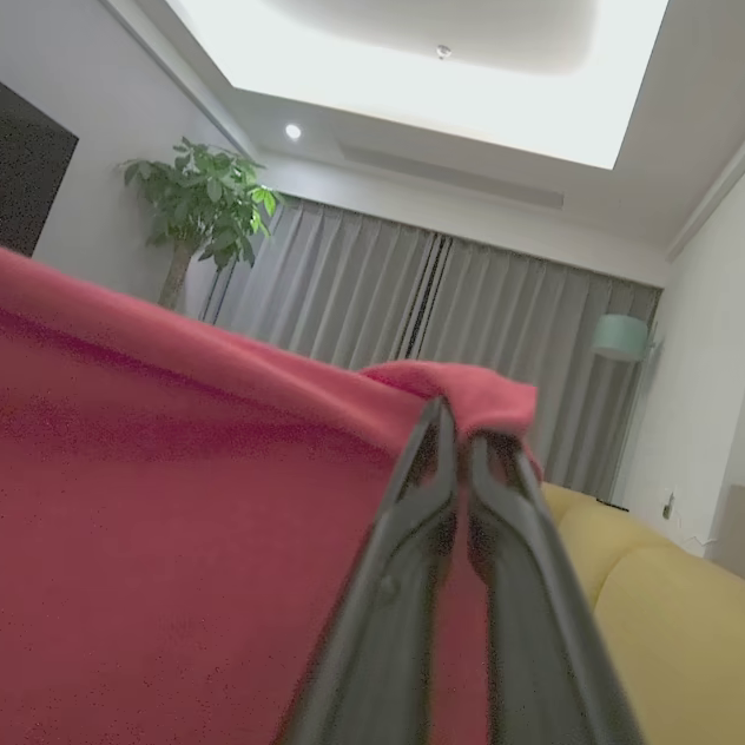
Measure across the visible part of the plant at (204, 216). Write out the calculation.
True span ≈ 77.2 cm
Opposite edges: (174, 147), (226, 267)
Span in pixels = √((226 − 174)² + (267 − 147)²) = 131 px
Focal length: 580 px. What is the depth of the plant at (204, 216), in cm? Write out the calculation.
Depth = focal length × true span / span in pixels = 580 × 77.2 / 131 = 341.8 cm
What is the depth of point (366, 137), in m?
3.566
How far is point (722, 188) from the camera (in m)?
2.723
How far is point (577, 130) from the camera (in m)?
3.001
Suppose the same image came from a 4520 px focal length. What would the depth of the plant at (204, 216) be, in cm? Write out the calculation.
Depth = focal length × true span / span in pixels = 4520 × 77.2 / 131 = 2663.7 cm
